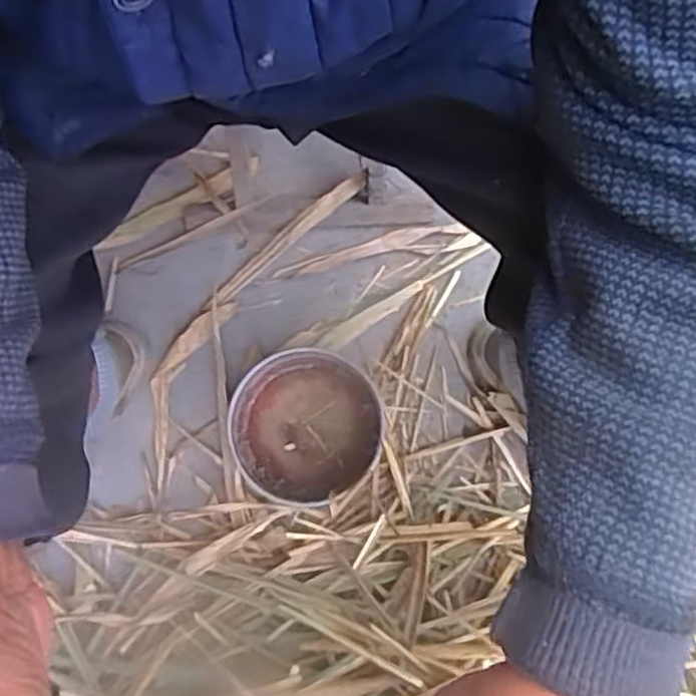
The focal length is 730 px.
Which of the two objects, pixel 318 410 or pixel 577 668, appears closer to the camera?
pixel 577 668

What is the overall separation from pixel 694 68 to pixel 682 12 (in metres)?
0.022

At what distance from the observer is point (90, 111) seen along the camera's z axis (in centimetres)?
39.9

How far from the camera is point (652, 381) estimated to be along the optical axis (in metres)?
0.277

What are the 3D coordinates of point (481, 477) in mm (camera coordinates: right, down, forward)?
(148, 144, 807)

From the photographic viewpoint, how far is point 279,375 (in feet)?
2.712

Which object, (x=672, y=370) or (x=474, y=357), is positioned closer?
(x=672, y=370)

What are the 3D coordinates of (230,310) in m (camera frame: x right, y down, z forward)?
(-0.138, -0.044, 0.854)

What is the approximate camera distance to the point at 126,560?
786 mm

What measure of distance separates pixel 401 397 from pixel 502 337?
5.38 inches

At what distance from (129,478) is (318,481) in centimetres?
21.5

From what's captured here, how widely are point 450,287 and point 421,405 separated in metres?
0.147

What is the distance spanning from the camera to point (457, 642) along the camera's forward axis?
651 millimetres

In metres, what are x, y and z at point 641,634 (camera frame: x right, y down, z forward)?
(0.106, 0.103, 0.263)

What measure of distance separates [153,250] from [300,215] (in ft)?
0.598

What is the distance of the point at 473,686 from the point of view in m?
0.279

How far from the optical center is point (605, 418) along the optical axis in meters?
0.275

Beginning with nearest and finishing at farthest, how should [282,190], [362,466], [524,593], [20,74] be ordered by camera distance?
[524,593] < [20,74] < [362,466] < [282,190]

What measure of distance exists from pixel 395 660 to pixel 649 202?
0.513 meters

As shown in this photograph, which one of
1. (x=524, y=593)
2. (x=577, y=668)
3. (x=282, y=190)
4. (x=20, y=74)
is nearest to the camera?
(x=577, y=668)

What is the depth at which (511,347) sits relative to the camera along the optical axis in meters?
0.758

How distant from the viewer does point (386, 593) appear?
75.9 centimetres

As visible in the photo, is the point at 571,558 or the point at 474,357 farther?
the point at 474,357
